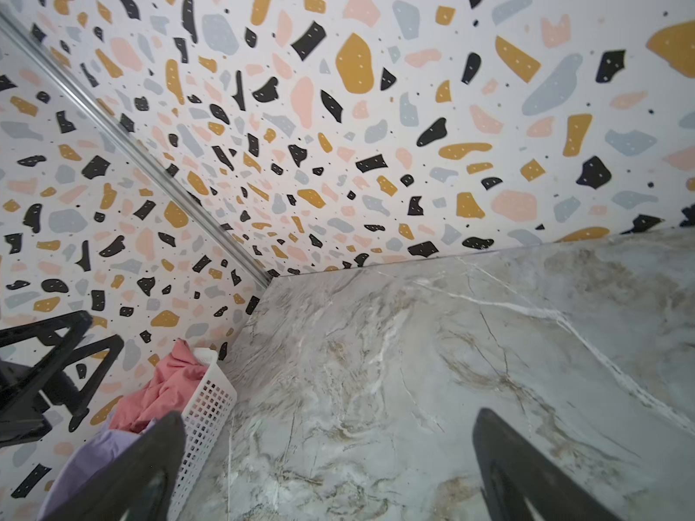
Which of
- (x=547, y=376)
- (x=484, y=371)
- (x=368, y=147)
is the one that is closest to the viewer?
(x=547, y=376)

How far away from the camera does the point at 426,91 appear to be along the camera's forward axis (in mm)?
376

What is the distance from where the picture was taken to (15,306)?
0.520 metres

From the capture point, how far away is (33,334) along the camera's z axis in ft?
0.713

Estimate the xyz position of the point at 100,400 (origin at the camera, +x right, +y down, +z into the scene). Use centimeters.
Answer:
(-53.5, 28.4, 60.0)

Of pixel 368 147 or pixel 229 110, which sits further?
pixel 229 110

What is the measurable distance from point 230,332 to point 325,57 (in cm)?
69.9

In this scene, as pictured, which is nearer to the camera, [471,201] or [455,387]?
[455,387]

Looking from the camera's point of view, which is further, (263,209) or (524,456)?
(263,209)

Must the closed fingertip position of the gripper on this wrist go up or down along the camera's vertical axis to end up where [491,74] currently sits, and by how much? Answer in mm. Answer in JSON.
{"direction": "up", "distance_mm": 247}

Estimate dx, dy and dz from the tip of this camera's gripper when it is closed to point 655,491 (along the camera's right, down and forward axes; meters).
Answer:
(0.246, 0.119, 0.150)

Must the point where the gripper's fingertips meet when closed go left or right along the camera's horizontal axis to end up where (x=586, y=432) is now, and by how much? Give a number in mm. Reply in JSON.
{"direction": "right", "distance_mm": 228}

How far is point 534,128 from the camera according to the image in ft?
1.193

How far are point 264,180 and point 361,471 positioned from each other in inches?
20.00

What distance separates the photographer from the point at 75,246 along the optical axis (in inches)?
23.25

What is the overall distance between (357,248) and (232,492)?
466 millimetres

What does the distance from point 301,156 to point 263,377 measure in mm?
420

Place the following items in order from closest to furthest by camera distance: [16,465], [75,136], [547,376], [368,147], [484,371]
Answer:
[547,376] → [484,371] → [368,147] → [16,465] → [75,136]

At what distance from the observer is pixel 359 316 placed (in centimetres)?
55.7

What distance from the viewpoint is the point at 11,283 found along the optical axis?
20.42 inches

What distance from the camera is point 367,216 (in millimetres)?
572

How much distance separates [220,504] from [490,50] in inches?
27.13

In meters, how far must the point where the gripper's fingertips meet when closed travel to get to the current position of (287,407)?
0.466

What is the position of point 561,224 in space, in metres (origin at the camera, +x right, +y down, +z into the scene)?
(0.303, -0.048, 0.435)

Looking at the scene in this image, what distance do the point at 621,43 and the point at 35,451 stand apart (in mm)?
1027

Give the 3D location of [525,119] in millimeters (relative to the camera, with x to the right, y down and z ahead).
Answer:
(210, -157, 360)

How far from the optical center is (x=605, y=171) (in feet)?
1.206
